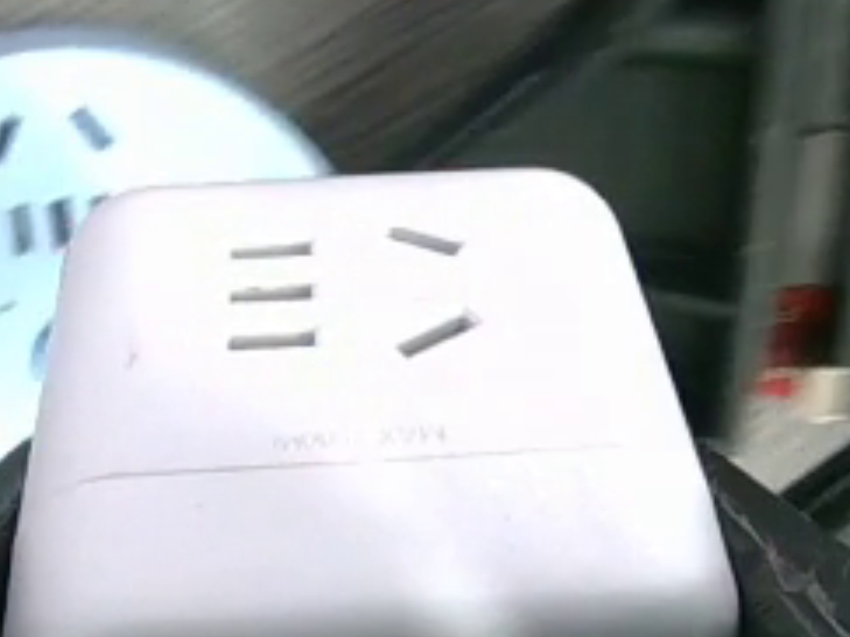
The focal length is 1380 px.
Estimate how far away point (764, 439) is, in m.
0.326
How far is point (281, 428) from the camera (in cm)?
10.8
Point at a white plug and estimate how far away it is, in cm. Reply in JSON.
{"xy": [379, 607], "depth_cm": 9.6}
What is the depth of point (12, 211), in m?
0.224
